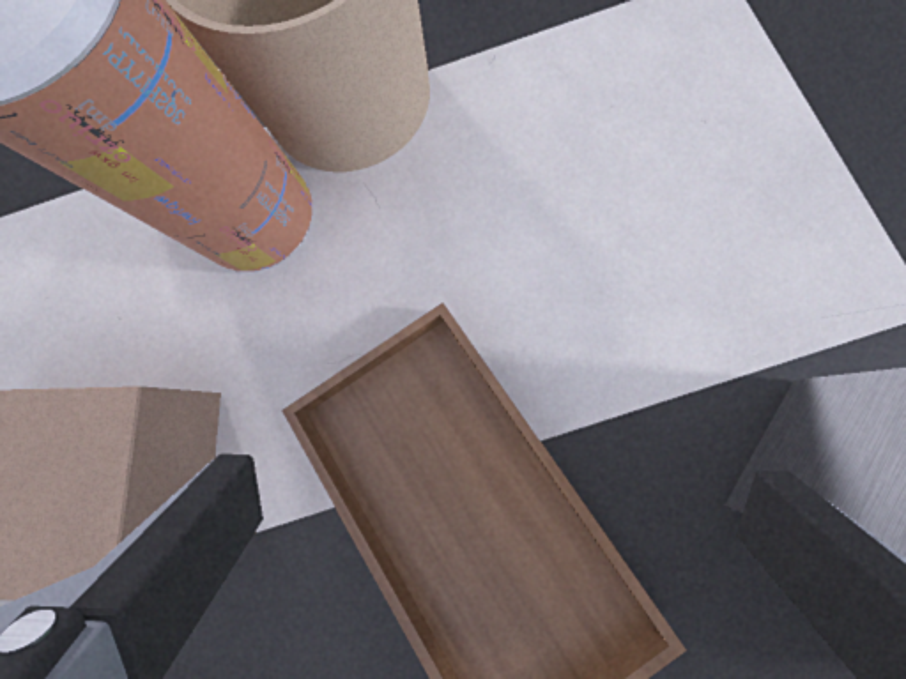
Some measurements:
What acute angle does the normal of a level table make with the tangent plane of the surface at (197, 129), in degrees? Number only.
0
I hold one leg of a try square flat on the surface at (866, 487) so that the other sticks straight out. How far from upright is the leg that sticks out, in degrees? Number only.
90
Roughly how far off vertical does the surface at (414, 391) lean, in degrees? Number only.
90
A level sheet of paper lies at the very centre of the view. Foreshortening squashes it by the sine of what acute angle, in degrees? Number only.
78
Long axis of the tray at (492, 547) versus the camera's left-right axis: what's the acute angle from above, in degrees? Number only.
56
